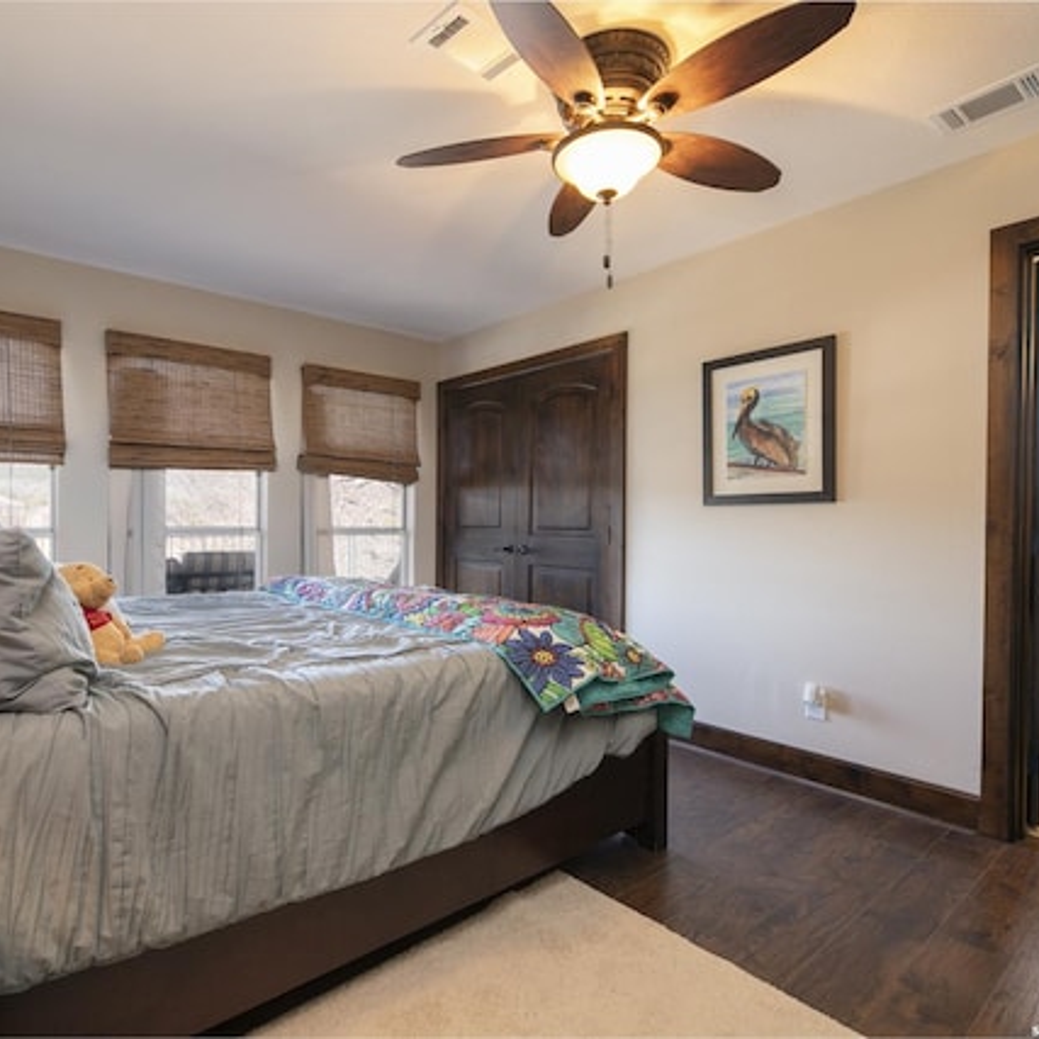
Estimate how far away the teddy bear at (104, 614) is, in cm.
181.2
